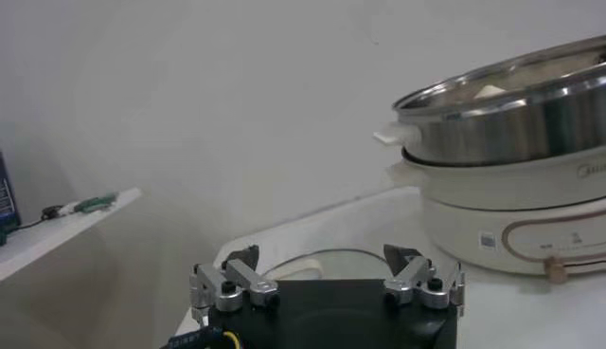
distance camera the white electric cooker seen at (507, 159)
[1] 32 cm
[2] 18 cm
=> 1
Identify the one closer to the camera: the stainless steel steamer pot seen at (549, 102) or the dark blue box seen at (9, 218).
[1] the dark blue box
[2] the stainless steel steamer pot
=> 2
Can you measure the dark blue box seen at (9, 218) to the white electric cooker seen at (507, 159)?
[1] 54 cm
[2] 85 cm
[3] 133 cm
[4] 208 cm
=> 2
